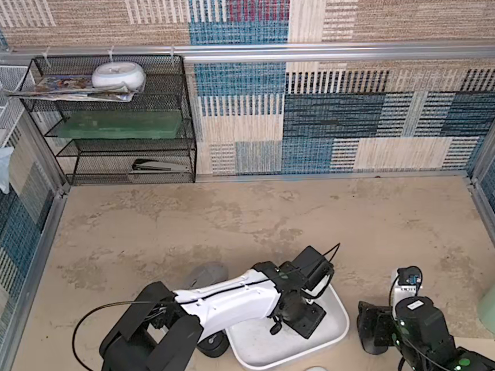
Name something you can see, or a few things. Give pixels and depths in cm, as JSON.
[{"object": "green sheet on shelf", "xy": [74, 125], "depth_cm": 101.3}, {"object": "black wire shelf rack", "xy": [127, 118], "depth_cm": 112.2}, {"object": "white round device on shelf", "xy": [111, 76], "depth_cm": 90.8}, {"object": "black stapler on shelf", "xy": [139, 163], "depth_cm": 112.3}, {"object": "magazine on shelf", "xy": [72, 85], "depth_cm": 93.6}]
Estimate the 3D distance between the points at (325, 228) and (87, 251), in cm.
60.2
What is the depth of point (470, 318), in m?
0.96
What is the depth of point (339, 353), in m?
0.91
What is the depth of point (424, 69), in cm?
102.5
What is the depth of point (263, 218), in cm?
114.5
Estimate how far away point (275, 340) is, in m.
0.93
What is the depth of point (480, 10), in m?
0.91
